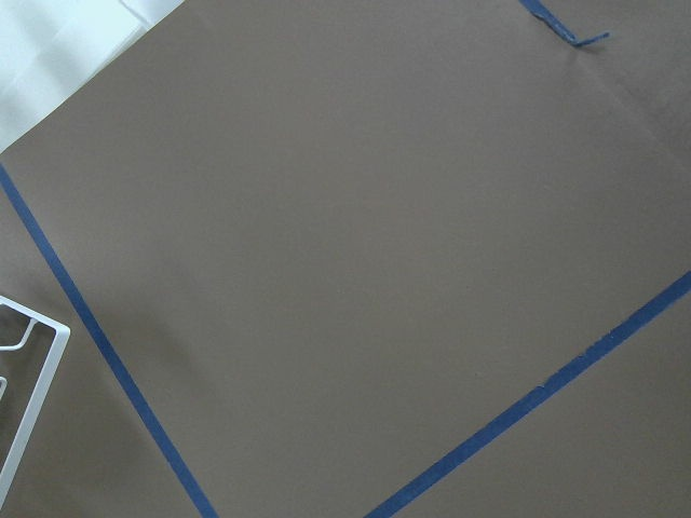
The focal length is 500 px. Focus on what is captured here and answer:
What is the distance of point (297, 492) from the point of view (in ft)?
1.113

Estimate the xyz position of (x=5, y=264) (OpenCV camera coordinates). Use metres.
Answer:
(-0.271, 0.002, 0.399)

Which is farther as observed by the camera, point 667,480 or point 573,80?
point 573,80

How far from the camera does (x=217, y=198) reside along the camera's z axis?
37.7cm

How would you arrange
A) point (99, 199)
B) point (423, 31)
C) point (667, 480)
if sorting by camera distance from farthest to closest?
point (99, 199)
point (423, 31)
point (667, 480)

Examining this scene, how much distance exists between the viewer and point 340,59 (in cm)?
37.5

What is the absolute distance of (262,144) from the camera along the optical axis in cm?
37.7

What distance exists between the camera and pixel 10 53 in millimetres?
530

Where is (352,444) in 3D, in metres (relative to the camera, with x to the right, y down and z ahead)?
(0.004, 0.123, 0.338)

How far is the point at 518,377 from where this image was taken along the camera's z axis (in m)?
0.326

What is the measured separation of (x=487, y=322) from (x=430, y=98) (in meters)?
0.163

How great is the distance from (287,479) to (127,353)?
14.9cm

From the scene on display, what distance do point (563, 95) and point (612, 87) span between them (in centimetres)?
3.3

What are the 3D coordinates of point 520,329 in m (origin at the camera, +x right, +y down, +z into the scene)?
(0.115, 0.044, 0.330)

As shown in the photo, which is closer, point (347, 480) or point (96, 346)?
point (347, 480)

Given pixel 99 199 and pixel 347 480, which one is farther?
pixel 99 199

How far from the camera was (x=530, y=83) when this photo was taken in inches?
13.78

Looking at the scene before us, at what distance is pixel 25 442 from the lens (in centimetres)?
37.3

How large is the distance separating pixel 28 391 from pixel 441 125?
1.199 feet

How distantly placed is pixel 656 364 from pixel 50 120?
1.583 feet

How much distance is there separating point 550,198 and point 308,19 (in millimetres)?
223

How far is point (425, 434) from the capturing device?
1.086 ft

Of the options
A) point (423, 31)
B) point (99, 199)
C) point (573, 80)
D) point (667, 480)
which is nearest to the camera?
point (667, 480)
